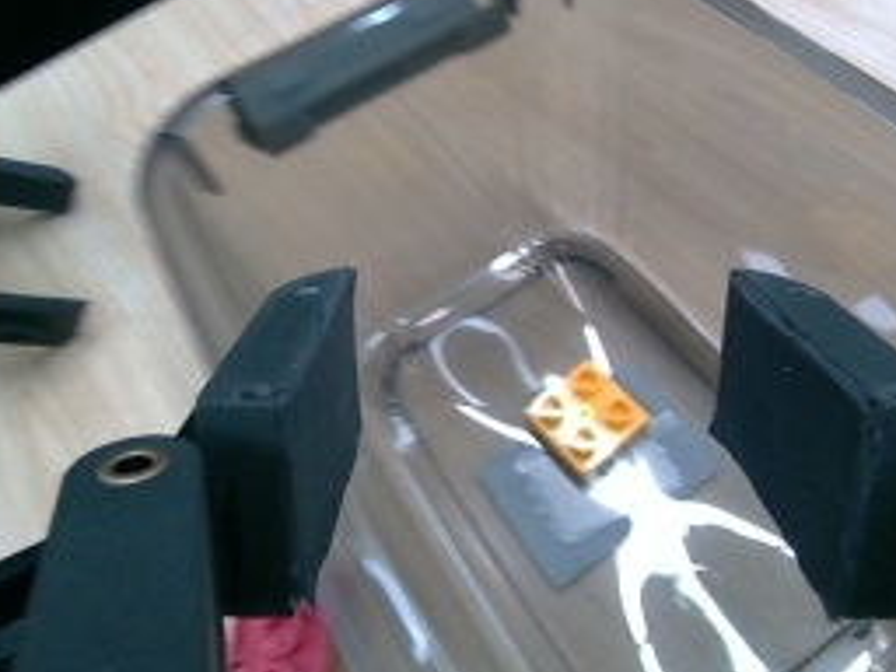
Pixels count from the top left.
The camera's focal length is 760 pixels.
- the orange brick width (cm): 3.4
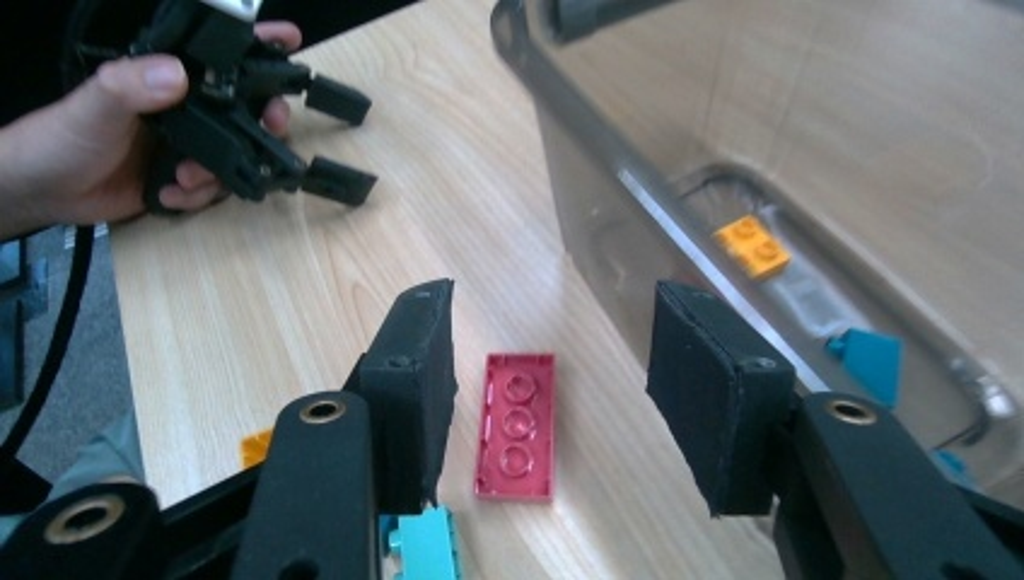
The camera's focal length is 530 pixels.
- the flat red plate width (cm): 3.0
